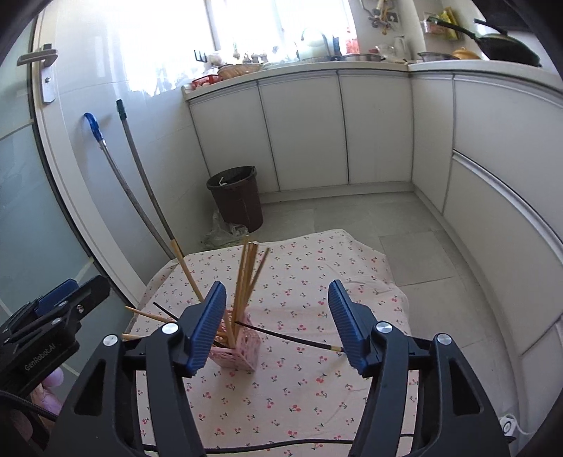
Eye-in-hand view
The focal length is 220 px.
From where this photo was taken, how far away is the spot at x=390, y=334?
6.7 cm

From where this photo was taken, how far away is the spot at x=408, y=234?
89.3 cm

From where this photo was taken, how far away is the spot at x=418, y=183?
102.8 cm

From where this photo was taken, how far away is the spot at x=293, y=282?
46.5 cm

From where this photo was taken, how far away is the spot at x=246, y=49?
120.5 cm

From where this photo was taken, how far away is the spot at x=380, y=208?
110.0 cm

